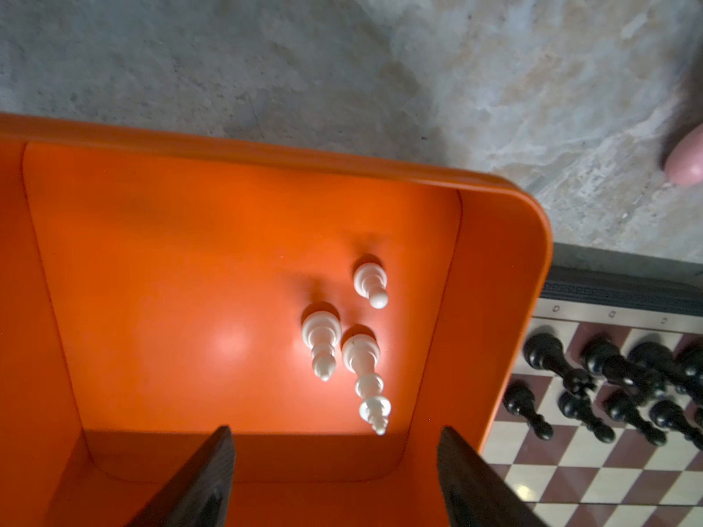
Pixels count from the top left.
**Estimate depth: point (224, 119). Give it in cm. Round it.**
12 cm

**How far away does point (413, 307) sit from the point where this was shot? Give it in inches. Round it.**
6 in

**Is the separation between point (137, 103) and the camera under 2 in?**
nope

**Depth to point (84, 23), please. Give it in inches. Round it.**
4 in

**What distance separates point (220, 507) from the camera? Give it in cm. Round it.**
8 cm

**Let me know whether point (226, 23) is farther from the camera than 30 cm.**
nope

